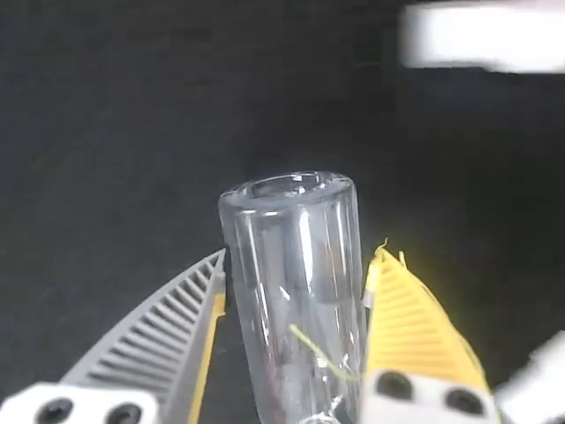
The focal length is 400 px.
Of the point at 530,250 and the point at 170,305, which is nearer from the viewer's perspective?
the point at 170,305

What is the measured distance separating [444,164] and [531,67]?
3.9 centimetres

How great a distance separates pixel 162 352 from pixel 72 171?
0.282 feet

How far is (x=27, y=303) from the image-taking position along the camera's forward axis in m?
0.163

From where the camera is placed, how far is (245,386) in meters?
0.170

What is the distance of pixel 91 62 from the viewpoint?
0.135 m

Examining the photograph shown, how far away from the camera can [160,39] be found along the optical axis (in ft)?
0.431

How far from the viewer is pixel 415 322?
0.325 feet

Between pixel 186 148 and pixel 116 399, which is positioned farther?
pixel 186 148

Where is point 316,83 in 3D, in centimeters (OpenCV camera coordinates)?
(1.5, -4.1, 13.3)

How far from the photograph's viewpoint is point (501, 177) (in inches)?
5.57

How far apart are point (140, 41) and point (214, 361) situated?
125mm

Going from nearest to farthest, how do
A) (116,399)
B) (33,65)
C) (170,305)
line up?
1. (116,399)
2. (170,305)
3. (33,65)

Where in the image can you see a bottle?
(296, 256)

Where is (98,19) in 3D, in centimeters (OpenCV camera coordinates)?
(-5.6, -6.1, 13.1)

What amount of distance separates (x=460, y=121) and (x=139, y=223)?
0.120 meters

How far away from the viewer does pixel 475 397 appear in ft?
0.247

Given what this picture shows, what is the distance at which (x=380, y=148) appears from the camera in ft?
0.460
